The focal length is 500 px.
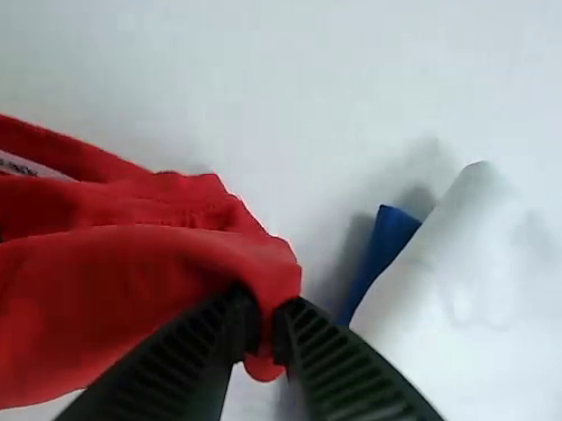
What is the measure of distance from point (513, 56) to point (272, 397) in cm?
21.2

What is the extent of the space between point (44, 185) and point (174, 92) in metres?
0.075

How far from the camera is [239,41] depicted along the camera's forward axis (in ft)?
0.793

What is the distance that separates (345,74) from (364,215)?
70mm

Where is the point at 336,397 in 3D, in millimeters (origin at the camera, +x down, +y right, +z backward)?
(35, 10, -92)

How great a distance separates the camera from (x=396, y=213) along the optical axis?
9.05 inches

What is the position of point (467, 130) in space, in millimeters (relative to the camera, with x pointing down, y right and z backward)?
(-41, 96, -258)

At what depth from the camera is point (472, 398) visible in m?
0.190

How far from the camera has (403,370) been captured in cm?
18.1

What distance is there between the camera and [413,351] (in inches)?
7.19

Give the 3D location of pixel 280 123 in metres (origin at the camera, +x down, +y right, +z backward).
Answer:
(-0.042, 0.000, -0.243)

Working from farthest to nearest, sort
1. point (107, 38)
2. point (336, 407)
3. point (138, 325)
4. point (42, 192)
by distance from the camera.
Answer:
point (107, 38)
point (42, 192)
point (138, 325)
point (336, 407)

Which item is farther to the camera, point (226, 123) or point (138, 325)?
point (226, 123)

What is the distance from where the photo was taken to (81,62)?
9.04 inches

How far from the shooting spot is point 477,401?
0.191m

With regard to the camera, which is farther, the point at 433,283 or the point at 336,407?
the point at 433,283

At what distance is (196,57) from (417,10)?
4.48 inches

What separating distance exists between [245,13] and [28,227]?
5.39 inches

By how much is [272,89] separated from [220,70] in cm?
2.6

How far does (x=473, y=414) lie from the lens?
0.623 feet

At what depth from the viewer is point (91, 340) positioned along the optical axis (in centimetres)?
15.2

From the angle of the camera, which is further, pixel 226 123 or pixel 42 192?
pixel 226 123

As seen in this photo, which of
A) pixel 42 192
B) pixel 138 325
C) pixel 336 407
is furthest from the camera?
pixel 42 192
